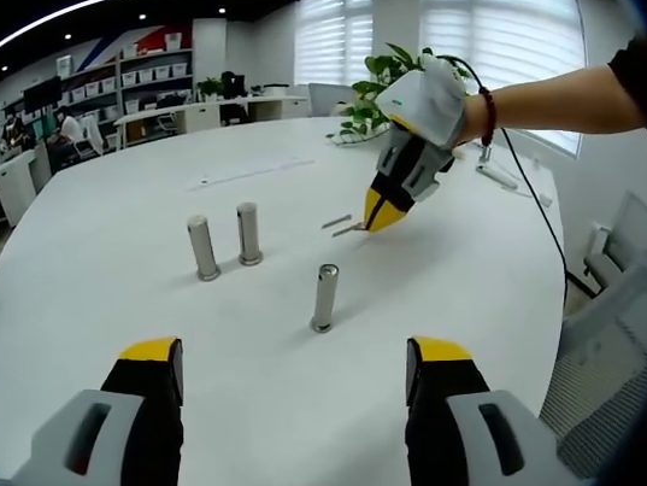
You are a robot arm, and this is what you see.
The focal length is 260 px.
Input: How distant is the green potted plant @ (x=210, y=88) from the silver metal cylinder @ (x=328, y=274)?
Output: about 3.458 meters
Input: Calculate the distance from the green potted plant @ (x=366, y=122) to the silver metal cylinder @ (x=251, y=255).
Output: about 0.683 meters
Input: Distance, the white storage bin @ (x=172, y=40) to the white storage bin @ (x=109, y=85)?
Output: about 1.499 meters
